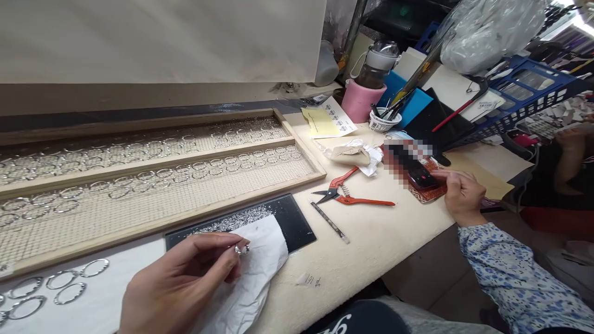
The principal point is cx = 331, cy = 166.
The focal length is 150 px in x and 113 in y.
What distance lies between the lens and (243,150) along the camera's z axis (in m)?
0.29

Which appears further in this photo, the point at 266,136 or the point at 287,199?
the point at 266,136

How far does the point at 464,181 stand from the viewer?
0.907 ft

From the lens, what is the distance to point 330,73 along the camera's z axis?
0.50 metres

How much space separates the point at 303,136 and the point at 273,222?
0.858ft

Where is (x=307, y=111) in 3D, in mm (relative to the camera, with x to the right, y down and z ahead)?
(-71, -216, 437)

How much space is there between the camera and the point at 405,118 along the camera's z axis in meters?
0.43

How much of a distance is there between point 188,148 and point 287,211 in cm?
25.3

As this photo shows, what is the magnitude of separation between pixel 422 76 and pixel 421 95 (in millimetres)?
53

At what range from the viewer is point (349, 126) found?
0.41 meters

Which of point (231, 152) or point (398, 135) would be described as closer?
point (231, 152)

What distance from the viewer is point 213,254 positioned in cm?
17.1

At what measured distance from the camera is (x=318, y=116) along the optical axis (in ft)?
1.43

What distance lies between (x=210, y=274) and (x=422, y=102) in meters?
0.55

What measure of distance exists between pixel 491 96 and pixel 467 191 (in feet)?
0.78

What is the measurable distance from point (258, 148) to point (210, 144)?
96mm

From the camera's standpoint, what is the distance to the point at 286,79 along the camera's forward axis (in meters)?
0.25

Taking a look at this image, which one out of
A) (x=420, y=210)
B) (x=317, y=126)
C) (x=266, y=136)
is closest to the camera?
(x=420, y=210)

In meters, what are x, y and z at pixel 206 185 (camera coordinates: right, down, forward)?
(-0.211, 0.044, 0.249)

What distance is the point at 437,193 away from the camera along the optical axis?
33.0cm

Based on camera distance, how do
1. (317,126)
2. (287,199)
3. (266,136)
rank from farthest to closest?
(317,126), (266,136), (287,199)

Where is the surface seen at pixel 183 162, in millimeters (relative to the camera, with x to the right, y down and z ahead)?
(-263, -8, 261)

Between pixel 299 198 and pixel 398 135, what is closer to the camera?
pixel 299 198
